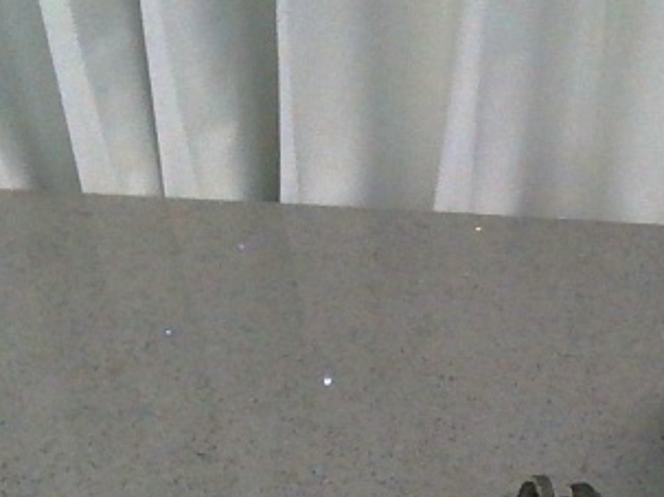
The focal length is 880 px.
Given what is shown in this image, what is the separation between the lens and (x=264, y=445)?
0.480m

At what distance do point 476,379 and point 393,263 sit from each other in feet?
0.529

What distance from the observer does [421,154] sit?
71.8 centimetres

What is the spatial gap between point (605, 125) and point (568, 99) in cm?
3.6

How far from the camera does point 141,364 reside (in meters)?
0.561

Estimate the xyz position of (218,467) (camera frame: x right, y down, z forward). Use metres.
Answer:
(-0.059, 0.116, 0.467)

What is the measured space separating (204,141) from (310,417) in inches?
11.57

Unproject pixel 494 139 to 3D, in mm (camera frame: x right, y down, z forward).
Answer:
(127, -85, 684)

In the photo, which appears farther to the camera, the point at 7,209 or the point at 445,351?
the point at 7,209

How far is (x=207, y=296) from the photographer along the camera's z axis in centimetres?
63.3

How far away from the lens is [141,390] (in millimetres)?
537

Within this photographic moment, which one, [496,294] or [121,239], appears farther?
[121,239]

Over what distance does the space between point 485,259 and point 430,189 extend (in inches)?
3.89

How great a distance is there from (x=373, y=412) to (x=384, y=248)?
208mm

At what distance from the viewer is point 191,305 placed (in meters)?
0.622

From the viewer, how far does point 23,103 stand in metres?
0.783

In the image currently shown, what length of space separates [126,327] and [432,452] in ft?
0.796

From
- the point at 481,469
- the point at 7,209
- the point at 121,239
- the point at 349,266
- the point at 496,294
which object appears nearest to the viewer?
the point at 481,469

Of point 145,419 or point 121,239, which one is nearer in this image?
point 145,419

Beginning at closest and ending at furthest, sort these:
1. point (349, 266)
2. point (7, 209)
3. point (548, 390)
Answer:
1. point (548, 390)
2. point (349, 266)
3. point (7, 209)

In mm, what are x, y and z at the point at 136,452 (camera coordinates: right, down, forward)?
(-104, 110, 484)

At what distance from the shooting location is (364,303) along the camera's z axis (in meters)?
0.607

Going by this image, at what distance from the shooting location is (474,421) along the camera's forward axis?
48.2cm
